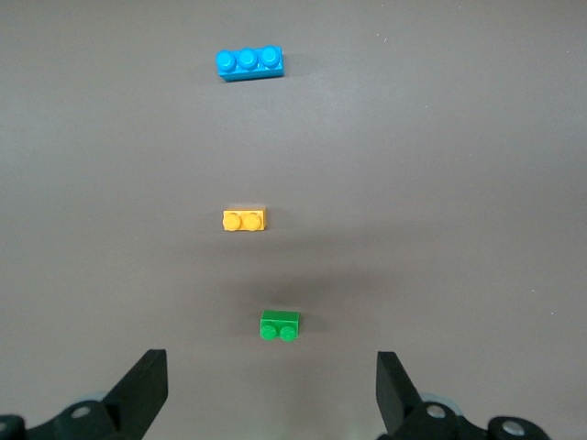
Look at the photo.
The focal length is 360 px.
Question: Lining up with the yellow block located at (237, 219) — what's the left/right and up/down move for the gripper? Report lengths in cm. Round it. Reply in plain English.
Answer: The offset is 8 cm left and 4 cm up.

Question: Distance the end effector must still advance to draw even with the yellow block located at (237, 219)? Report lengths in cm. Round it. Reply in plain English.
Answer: 39 cm ahead.

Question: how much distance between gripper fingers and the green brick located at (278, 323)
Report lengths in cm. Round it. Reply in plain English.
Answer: I'd put it at 43 cm.

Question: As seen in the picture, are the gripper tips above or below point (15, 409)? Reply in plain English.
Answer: The gripper tips appear above point (15, 409) in the picture.

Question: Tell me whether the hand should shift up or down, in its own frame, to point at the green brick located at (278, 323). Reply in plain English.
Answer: To aim directly at the green brick located at (278, 323), the end effector must shift, in its own frame, down.

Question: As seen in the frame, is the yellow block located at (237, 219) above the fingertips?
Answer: Yes.

